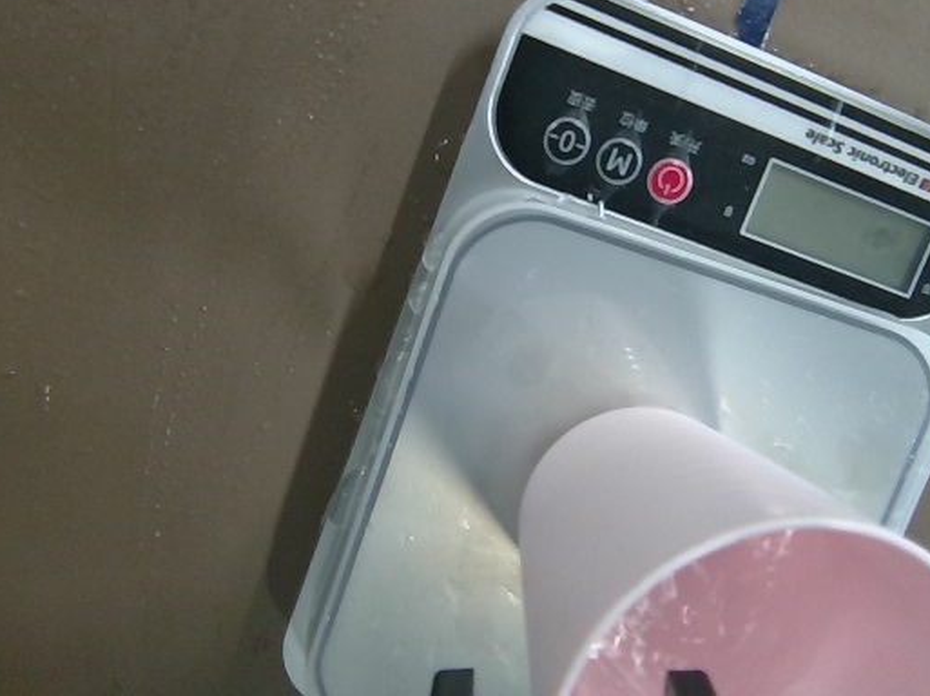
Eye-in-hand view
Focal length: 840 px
Along the camera's left-right direction, which way would the grey display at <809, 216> have to move to get closer to the red button at <668, 180>: left or right?
Left

Is the grey display the wrong answer to 'which is more to the left in this image, the grey display or the red button at <668, 180>?'
Yes

